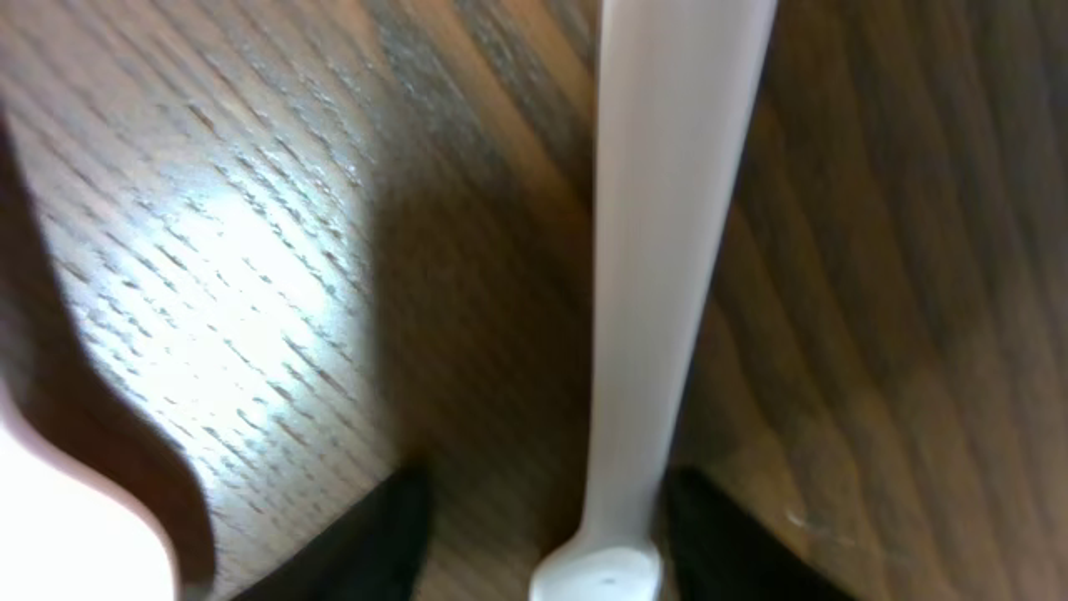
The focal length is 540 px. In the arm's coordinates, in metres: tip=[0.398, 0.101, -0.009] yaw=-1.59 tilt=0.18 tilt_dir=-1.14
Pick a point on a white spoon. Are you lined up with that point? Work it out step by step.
White spoon: pixel (685, 47)
Going straight down, the gripper lands at: (529, 477)
Error right in the picture ≈ 0.020 m
Error up in the picture ≈ 0.071 m
Picture right, in the arm's axes = (cos(yaw), sin(yaw)) = (cos(-1.59), sin(-1.59)) = (-0.019, -1.000)
Picture up, in the arm's axes = (-sin(yaw), cos(yaw)) = (1.000, -0.019)
Move = error right × picture right + error up × picture up = 0.020 × (-0.019, -1.000) + 0.071 × (1.000, -0.019) = (0.071, -0.021) m
Goal = tip + move = (0.398, 0.101) + (0.071, -0.021) = (0.469, 0.080) m
Length of the move = √(0.071² + (-0.021)²) = 0.074 m
Lined up (within 0.02 m)? 0.074 ≥ 0.02, so no
